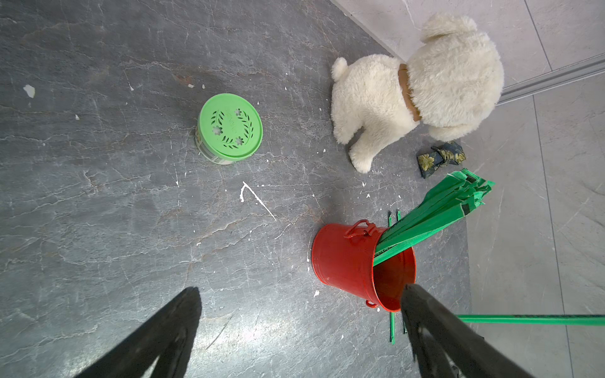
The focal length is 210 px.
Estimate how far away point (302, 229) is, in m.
0.322
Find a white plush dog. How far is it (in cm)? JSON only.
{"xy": [452, 80], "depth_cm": 26.4}
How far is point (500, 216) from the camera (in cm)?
68.5
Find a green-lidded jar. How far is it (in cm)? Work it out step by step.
Pixel: (230, 125)
Opposite edges: (198, 123), (262, 136)
Size in pixels = sqrt((262 - 198)**2 + (136 - 123)**2) = 65 px
Actual size ~ 6.6 cm
Distance from the camera = focal length * actual size / size in pixels = 210 * 6.6 / 65 = 21.3 cm
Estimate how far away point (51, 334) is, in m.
0.173
